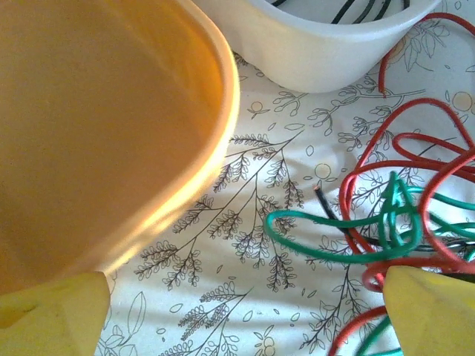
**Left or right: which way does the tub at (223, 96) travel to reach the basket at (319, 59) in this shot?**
right

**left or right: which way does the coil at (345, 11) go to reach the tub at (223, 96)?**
left

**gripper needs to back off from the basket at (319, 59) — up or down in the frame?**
down

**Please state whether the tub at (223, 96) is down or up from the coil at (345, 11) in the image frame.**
down

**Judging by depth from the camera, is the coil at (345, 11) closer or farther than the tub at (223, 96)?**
farther

